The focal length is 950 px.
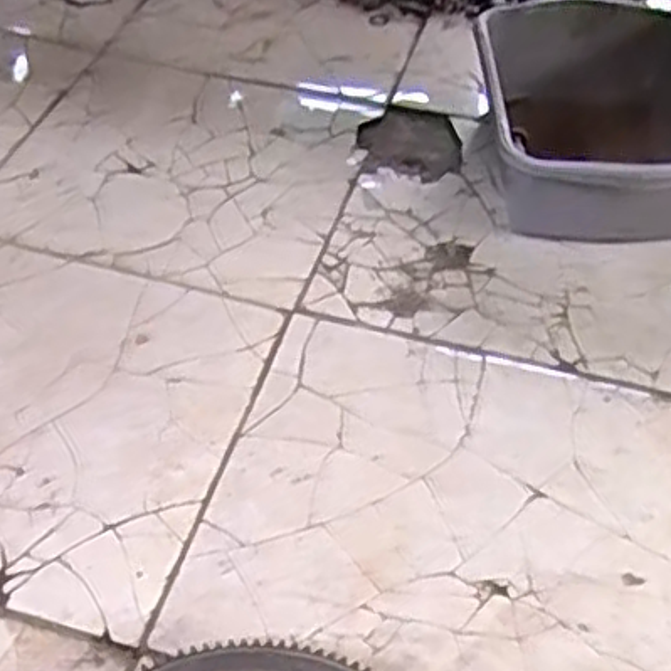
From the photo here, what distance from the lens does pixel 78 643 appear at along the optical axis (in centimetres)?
71.6

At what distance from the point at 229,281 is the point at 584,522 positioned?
0.440m

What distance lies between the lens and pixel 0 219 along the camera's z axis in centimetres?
107.2

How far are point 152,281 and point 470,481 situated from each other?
0.404 metres

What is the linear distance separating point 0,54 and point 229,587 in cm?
86.6

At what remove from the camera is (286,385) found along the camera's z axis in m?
0.917

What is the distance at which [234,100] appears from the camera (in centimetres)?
124.6

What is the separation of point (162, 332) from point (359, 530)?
0.997 feet

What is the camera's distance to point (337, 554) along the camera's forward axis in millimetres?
787

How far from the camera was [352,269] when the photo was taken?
1.042 m

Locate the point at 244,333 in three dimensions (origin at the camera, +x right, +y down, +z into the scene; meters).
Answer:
(-0.092, -0.001, 0.965)

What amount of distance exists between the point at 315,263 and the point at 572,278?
0.899ft

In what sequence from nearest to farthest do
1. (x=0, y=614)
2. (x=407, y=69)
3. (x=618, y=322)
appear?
(x=0, y=614)
(x=618, y=322)
(x=407, y=69)

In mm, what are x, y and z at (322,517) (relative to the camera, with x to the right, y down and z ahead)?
(-12, 157, 812)

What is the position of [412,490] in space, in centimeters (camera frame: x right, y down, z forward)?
(6.8, 13.7, 83.8)

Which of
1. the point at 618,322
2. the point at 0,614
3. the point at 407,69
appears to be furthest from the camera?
the point at 407,69

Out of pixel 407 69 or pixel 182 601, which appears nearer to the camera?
pixel 182 601

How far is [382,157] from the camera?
1196mm

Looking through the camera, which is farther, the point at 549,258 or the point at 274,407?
the point at 549,258

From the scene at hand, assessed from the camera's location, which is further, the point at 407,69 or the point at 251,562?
the point at 407,69

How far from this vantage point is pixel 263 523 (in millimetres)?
803

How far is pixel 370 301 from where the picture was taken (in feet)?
3.316

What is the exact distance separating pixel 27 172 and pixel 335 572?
0.643 m
